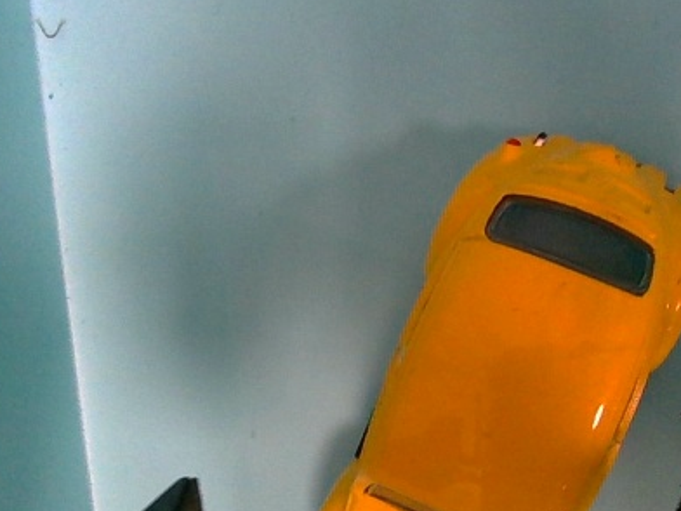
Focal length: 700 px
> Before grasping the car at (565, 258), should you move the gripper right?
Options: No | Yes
Yes
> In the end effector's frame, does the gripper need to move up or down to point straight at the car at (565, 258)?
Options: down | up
up
